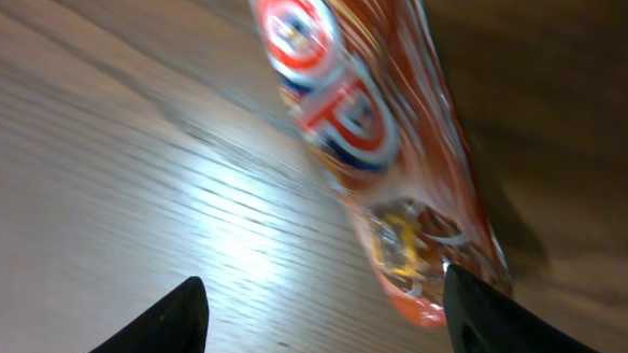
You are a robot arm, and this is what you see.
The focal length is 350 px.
The depth of the bar at (x=372, y=122) is 10.4 centimetres.
Measured from the camera, point (x=168, y=54) sits behind point (x=350, y=141) by 2.1 centimetres.
Measured from the camera, point (x=466, y=115) is 12.0 centimetres away.
